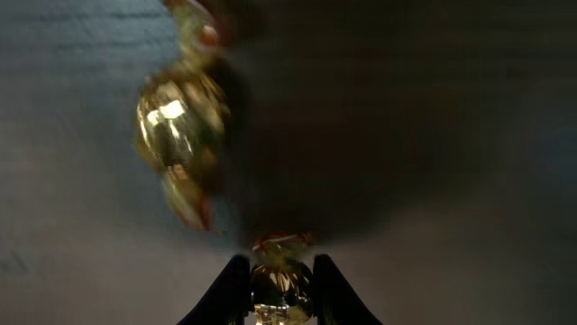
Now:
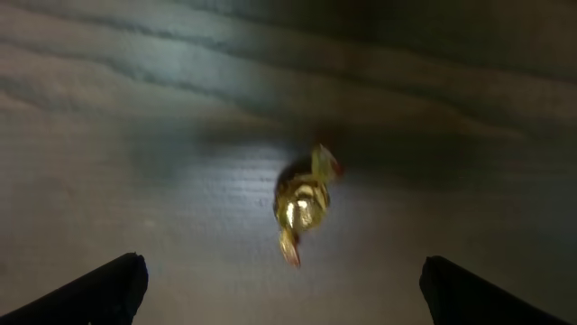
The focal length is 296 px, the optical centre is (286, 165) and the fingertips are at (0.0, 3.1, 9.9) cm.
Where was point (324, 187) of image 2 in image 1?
[207, 79]
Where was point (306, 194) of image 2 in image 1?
[173, 100]
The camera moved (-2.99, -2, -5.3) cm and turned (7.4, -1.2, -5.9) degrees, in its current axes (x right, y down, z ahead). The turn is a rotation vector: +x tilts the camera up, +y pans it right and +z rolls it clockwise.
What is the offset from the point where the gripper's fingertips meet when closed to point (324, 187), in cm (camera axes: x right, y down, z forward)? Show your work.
Match in image 1: (207, 79)
Lens distortion: small
Without the rotation = (207, 79) rotated by (-7.4, 1.2, 5.9) degrees = (223, 112)
Disparity in x = 223 - 324 = -101 px
Pixels from centre = 223 - 286 = -63 px
Depth = (focal length * move right - pixels from centre * move ahead) / disparity = (296 * (-2.99) - (-63) * (-5.3)) / (-101) = (-885.04 - 333.9) / (-101) = -1218.94 / (-101) = 12.1 cm
Right of the camera = (x - centre x) * depth / focal length = (324 - 286) * 12.1 / 296 = 1.6 cm
Down from the camera = (y - centre y) * depth / focal length = (187 - 165) * 12.1 / 296 = 0.9 cm
From the fingertips = (right, down, depth) - fingertips = (1.6, 0.9, 12.1) - (0.0, 3.1, 9.9) = (1.6, -2.2, 2.2) cm
Between the fingers? no
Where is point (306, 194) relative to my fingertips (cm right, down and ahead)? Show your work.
Match in image 1: (173, 100)
Lens distortion: small
Without the rotation = (173, 100) rotated by (-7.4, 1.2, 5.9) degrees = (188, 129)
Disparity in x = 188 - 306 = -118 px
Pixels from centre = 188 - 286 = -98 px
Depth = (focal length * move right - pixels from centre * move ahead) / disparity = (296 * (-2.99) - (-98) * (-5.3)) / (-118) = (-885.04 - 519.4) / (-118) = -1404.44 / (-118) = 11.9 cm
Right of the camera = (x - centre x) * depth / focal length = (306 - 286) * 11.9 / 296 = 0.8 cm
Down from the camera = (y - centre y) * depth / focal length = (194 - 165) * 11.9 / 296 = 1.2 cm
From the fingertips = (right, down, depth) - fingertips = (0.8, 1.2, 11.9) - (0.0, 3.1, 9.9) = (0.8, -1.9, 2.0) cm
Between the fingers? no
